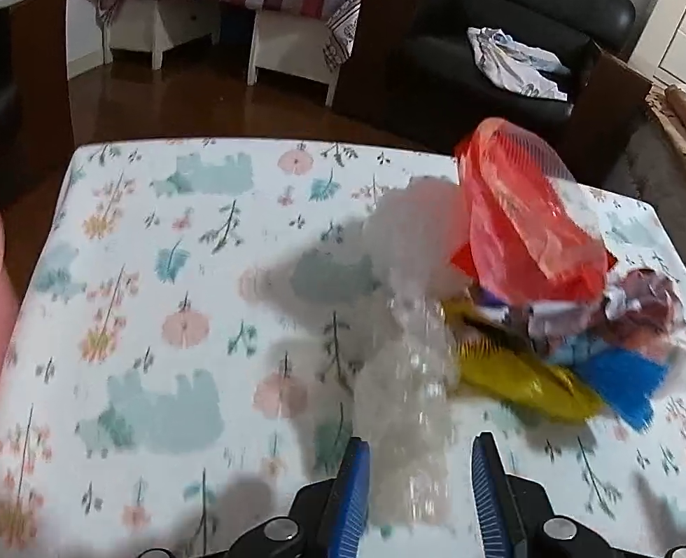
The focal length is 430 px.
[request] farther from camera: the desk near (x=152, y=324) or the point at (x=365, y=404)? Reply in plain English.
[reply] The desk near (x=152, y=324), I'd say.
[request] The point at (x=501, y=531) is how far from the camera? Reply in plain English.
[reply] Maybe 7.1cm.
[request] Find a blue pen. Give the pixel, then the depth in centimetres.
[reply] I can't tell, because I don't see any blue pen.
